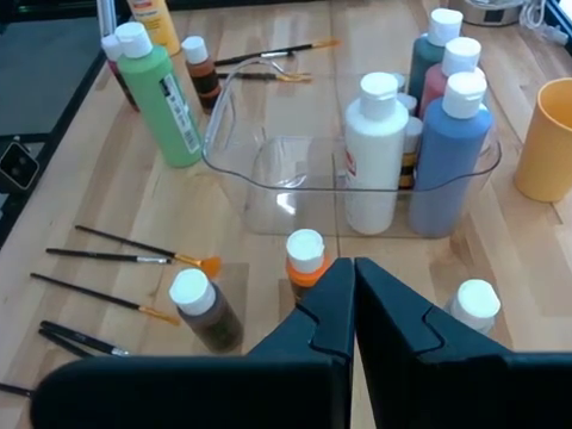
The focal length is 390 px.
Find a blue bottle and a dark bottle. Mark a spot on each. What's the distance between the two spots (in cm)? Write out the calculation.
Blue bottle: at (459, 118), depth: about 27.9 cm
Dark bottle: at (204, 309), depth: about 26.7 cm
Difference across the image: about 22.7 cm
Depth difference = 27.9 - 26.7 = 1.2 cm
Distance = sqrt(difference across the image^2 + depth difference^2) = sqrt(22.7^2 + 1.2^2) = 22.7 cm
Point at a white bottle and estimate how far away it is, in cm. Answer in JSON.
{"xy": [377, 114], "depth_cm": 28.1}
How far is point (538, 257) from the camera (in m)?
0.372
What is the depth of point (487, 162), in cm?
32.4
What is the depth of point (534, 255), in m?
0.374
